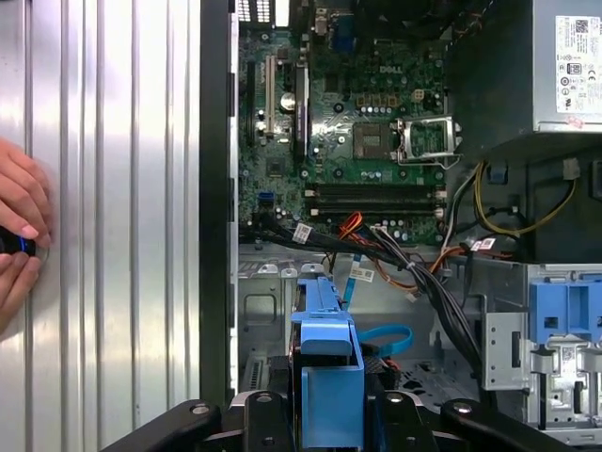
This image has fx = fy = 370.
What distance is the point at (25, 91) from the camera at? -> 0.421 meters
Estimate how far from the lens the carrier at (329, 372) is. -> 0.121 meters
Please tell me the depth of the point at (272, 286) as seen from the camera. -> 0.429 meters
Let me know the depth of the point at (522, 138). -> 0.315 meters
